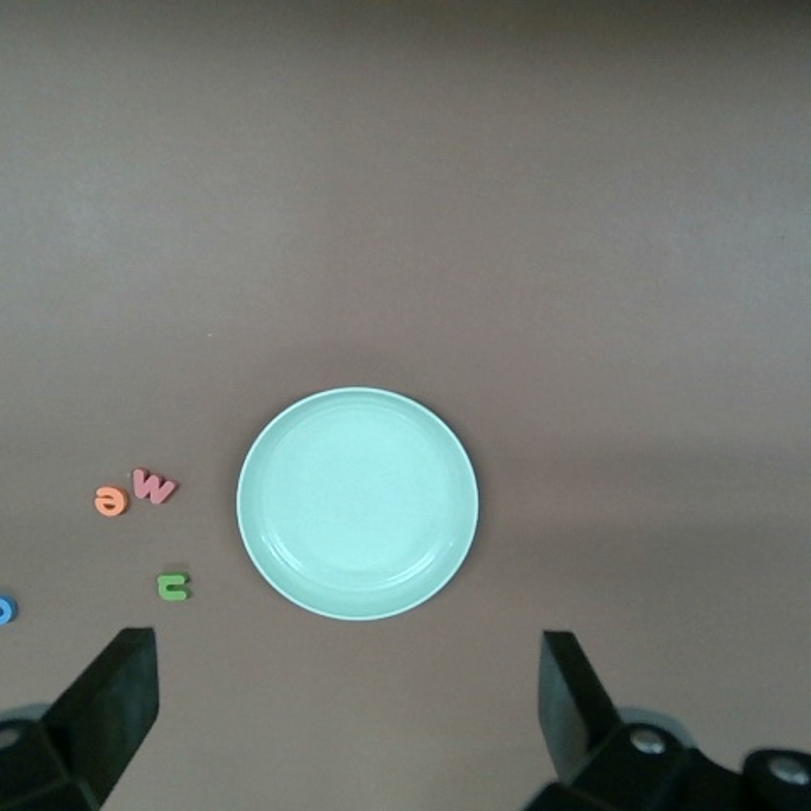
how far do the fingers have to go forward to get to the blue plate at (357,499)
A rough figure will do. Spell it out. Fifteen inches
